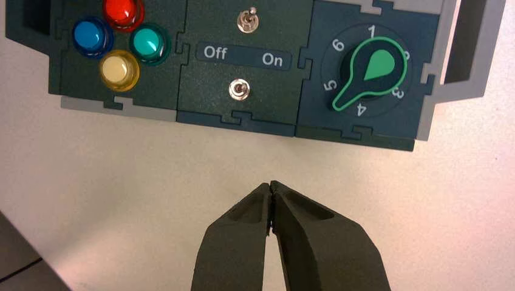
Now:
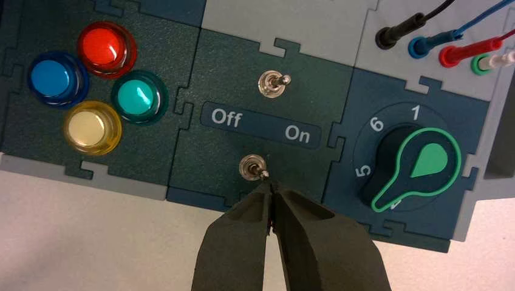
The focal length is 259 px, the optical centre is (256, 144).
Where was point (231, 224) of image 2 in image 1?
on the gripper
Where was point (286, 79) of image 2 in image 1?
[258, 16]
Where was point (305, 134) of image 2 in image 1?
[278, 59]
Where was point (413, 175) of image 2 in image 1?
[365, 78]
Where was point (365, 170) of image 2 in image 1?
[332, 84]
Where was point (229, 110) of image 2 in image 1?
[217, 46]
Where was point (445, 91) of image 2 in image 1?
[397, 10]
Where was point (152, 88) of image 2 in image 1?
[158, 34]
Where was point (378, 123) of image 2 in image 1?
[339, 44]
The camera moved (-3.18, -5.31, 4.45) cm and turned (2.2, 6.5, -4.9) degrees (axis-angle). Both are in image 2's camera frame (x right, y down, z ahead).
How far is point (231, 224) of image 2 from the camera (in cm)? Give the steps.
In image 1: it moves with the camera, so can't triangulate
Depth by eye ≈ 8.5 cm
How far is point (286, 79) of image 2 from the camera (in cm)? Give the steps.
In image 1: (258, 16)
Lens distortion: small
Without the rotation = (258, 16) rotated by (-2.2, -6.5, 4.9) degrees = (239, 27)
Shift in y = 27 - 79 = -52 px
Pixels from centre = 27 - 144 = -117 px
Depth = (focal length × move down - pixels from centre × move ahead) / shift = (259 × (-5.31) - (-117) × 4.45) / (-52) = (-1375.29 - (-520.65)) / (-52) = -854.64 / (-52) = 16.4 cm
